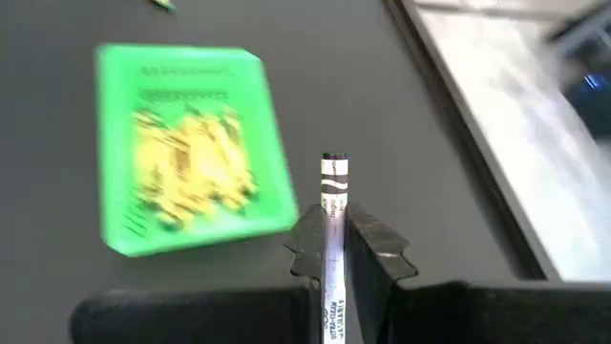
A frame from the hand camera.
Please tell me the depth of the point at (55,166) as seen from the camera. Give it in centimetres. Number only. 23.5
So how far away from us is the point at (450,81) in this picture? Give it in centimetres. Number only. 40.8
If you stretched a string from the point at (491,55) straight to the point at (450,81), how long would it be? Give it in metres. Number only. 2.062
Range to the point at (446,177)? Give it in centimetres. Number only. 36.1
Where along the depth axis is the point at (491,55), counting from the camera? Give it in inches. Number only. 81.0
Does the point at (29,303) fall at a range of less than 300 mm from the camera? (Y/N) Y
